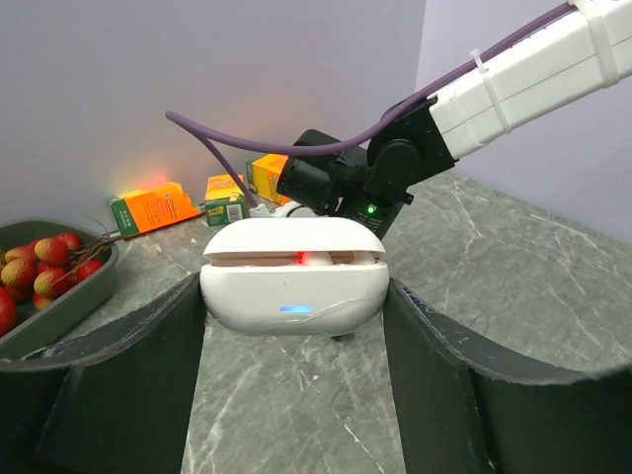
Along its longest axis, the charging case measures 65 mm.
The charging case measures 41 mm across.
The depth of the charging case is 130 mm.
